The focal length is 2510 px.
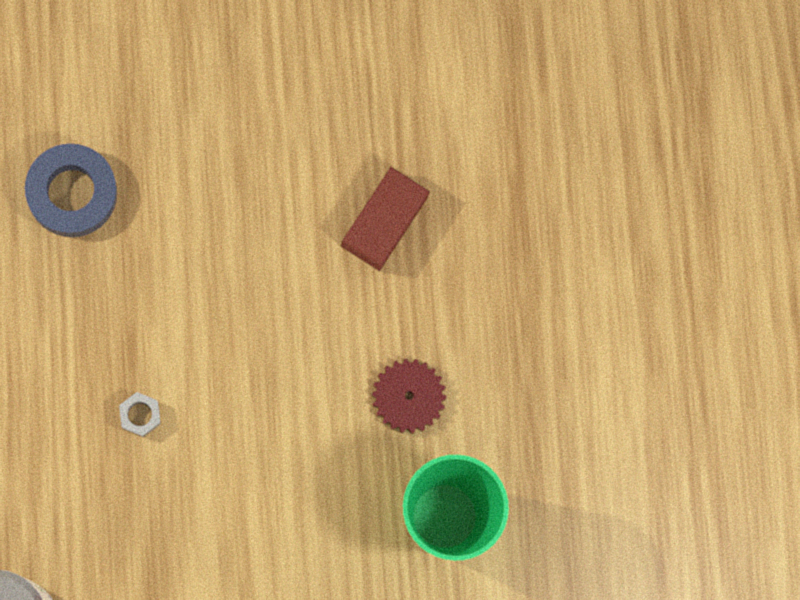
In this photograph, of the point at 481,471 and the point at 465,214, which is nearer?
the point at 481,471

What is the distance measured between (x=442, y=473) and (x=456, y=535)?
60 mm

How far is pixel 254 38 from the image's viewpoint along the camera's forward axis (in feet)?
5.689

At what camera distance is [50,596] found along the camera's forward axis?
5.452 ft

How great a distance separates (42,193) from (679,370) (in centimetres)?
44.9

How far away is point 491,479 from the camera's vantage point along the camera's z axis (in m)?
1.611

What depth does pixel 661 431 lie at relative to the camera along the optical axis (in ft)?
5.611

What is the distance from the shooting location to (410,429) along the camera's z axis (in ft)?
5.546

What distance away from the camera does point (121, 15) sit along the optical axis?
1731mm

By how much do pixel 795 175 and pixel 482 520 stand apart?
0.330 meters

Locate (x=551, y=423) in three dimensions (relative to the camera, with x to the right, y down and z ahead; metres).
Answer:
(0.103, 0.084, 1.706)

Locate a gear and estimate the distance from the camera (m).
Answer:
[415, 385], 1.695 m

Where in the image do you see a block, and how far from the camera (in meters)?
(385,218), 1.694 meters

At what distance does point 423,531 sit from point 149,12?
404 mm

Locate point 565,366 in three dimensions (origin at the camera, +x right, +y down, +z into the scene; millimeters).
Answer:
(113, 45, 1713)

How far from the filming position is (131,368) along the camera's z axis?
5.559 feet

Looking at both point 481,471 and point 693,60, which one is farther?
point 693,60

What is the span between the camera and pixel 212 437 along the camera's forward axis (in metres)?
1.691
